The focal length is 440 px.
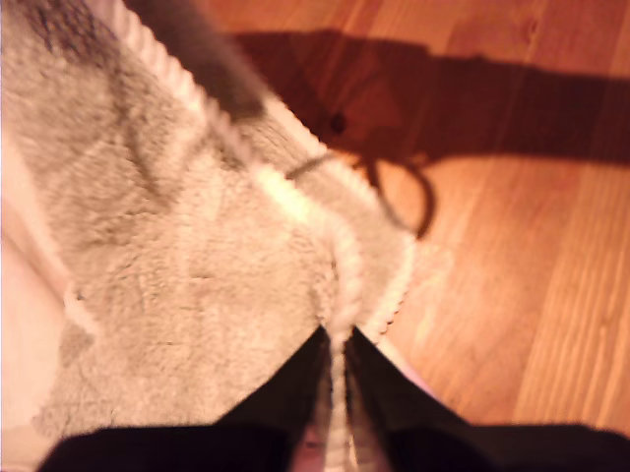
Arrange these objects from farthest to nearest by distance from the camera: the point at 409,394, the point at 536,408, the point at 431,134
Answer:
the point at 431,134
the point at 536,408
the point at 409,394

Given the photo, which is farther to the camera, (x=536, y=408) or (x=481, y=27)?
(x=481, y=27)

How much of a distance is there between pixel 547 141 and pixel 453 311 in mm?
110

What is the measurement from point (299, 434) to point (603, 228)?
0.695 feet

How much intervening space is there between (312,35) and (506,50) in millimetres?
116

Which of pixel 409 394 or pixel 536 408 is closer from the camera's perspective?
pixel 409 394

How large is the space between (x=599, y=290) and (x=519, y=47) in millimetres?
148

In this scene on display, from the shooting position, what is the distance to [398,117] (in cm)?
25.6

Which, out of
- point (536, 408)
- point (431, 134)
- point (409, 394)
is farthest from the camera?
point (431, 134)

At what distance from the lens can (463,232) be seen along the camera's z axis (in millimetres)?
232

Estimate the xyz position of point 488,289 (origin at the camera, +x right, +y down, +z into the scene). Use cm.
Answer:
(8.1, 2.3, 22.2)

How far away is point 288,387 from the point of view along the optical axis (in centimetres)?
9.3

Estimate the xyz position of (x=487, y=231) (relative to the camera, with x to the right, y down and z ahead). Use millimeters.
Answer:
(84, -7, 232)

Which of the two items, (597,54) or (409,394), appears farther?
(597,54)

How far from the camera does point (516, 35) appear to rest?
267 millimetres

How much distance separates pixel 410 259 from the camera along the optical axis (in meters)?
0.229

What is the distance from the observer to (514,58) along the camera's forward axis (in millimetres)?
263

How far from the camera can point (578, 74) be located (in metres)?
0.257

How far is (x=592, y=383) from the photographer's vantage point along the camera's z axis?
0.678 feet

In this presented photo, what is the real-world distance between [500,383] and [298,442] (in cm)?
15.7

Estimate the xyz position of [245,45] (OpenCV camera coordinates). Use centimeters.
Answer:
(-5.0, -12.4, 27.7)

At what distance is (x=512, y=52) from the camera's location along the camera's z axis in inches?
10.39

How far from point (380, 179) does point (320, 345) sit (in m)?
0.147
